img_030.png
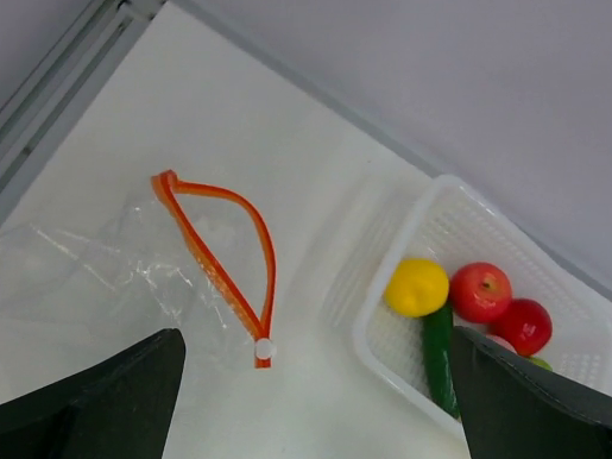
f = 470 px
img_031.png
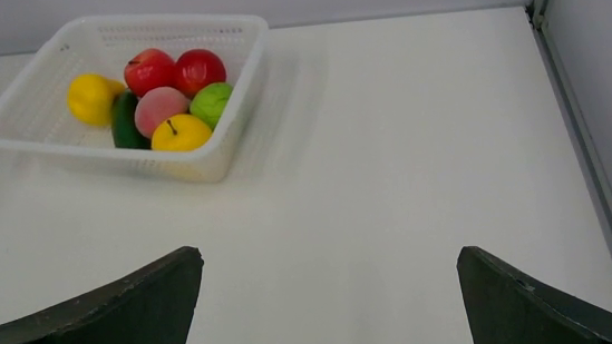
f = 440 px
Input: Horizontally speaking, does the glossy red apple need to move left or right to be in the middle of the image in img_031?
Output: right
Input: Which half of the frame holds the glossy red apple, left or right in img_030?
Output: right
